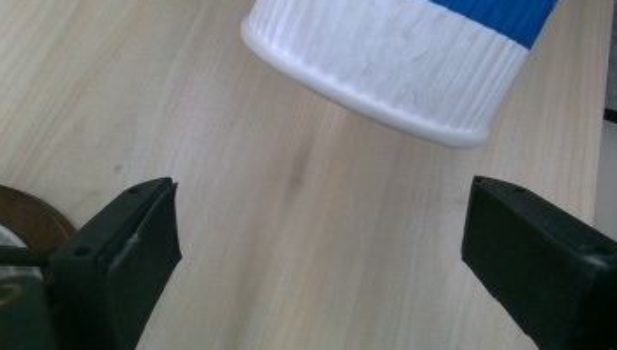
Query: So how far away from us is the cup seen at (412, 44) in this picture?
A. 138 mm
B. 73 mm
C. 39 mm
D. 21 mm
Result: B.
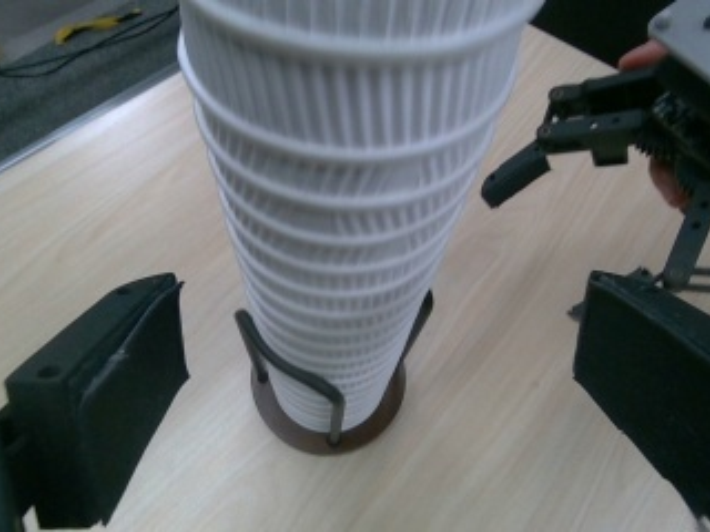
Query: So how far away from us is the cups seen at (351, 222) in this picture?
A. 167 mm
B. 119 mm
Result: B.
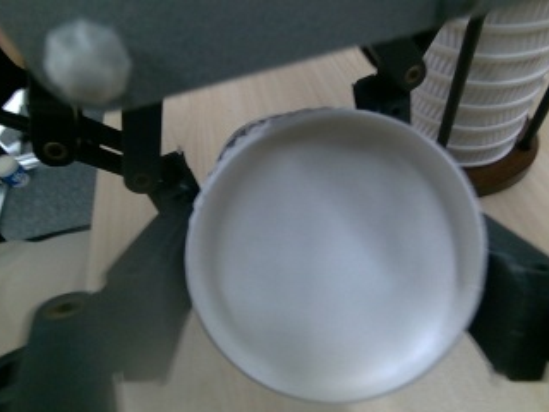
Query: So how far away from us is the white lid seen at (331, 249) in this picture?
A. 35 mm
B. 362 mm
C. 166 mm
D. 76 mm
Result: D.
